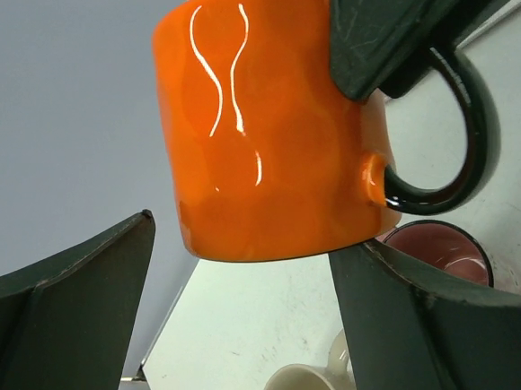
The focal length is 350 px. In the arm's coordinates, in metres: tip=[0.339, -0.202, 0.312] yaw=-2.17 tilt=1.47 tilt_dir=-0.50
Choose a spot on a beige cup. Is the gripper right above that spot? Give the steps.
Beige cup: at (310, 379)
Where the gripper would land: (237, 222)
Offset right in the picture ≈ -0.108 m (measured in the arm's xy plane; from this camera angle, the point appears right of the landing spot)
Offset up in the picture ≈ -0.052 m
Picture right, in the arm's axes = (cos(yaw), sin(yaw)) = (cos(-2.17), sin(-2.17)) = (-0.564, -0.826)
Picture up, in the arm's axes = (-sin(yaw), cos(yaw)) = (0.826, -0.564)
Move = offset right × picture right + offset up × picture up = -0.108 × (-0.564, -0.826) + (-0.052) × (0.826, -0.564) = (0.018, 0.119) m
Target = tip + move = (0.339, -0.202) + (0.018, 0.119) = (0.357, -0.083) m
Length of the move = √(0.018² + 0.119²) = 0.120 m
Lined up (within 0.02 m)? 0.120 ≥ 0.02, so no
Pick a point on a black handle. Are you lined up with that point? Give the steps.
Black handle: at (467, 124)
Where the gripper would land: (237, 222)
Offset right in the picture ≈ 0.092 m
Offset up in the picture ≈ -0.006 m (measured in the arm's xy plane; from this camera angle, the point appears above the landing spot)
Picture right, in the arm's axes = (cos(yaw), sin(yaw)) = (cos(-2.17), sin(-2.17)) = (-0.564, -0.826)
Picture up, in the arm's axes = (-sin(yaw), cos(yaw)) = (0.826, -0.564)
Move = offset right × picture right + offset up × picture up = 0.092 × (-0.564, -0.826) + (-0.006) × (0.826, -0.564) = (-0.057, -0.073) m
Target = tip + move = (0.339, -0.202) + (-0.057, -0.073) = (0.282, -0.275) m
Length of the move = √((-0.057)² + (-0.073)²) = 0.093 m
Lined up (within 0.02 m)? 0.093 ≥ 0.02, so no
